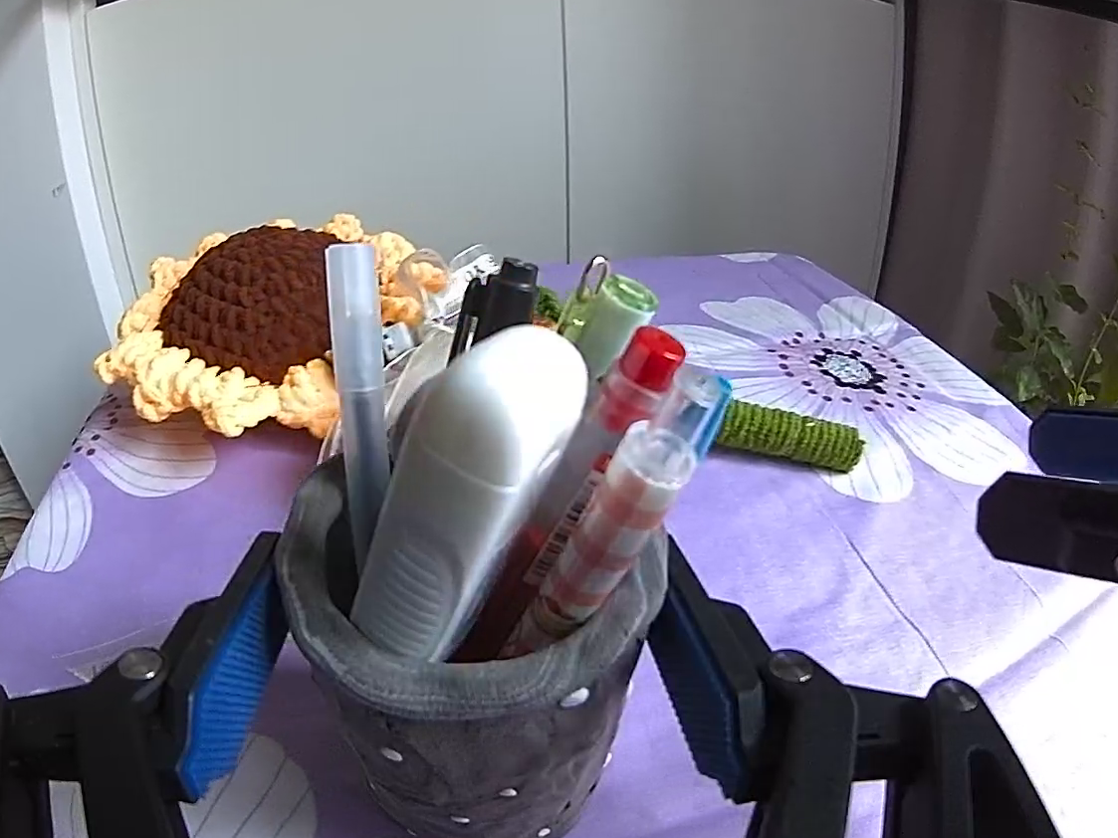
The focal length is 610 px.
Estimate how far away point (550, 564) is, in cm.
8.9
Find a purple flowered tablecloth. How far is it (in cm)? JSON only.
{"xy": [916, 632], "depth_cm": 17.0}
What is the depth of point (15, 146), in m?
0.46
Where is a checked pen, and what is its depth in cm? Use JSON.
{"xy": [620, 524], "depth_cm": 7.3}
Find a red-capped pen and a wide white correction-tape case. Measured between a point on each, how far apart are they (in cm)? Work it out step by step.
Red-capped pen: pixel (629, 383), depth ~ 7.6 cm
Wide white correction-tape case: pixel (479, 473), depth ~ 6.5 cm
Difference across the image ~ 2.1 cm
Depth difference = 7.6 - 6.5 = 1.1 cm
Total distance = sqrt(difference across the image**2 + depth difference**2) = sqrt(2.1**2 + 1.1**2) = 2.4 cm
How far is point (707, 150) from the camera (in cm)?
66.6
